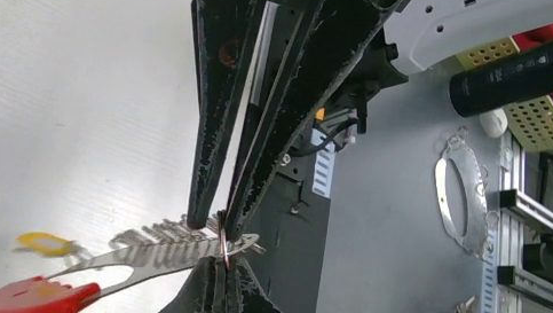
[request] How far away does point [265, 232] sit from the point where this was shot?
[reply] approx. 49.7 cm
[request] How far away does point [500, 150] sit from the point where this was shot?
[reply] approx. 85.2 cm
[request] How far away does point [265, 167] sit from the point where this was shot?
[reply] approx. 13.2 cm
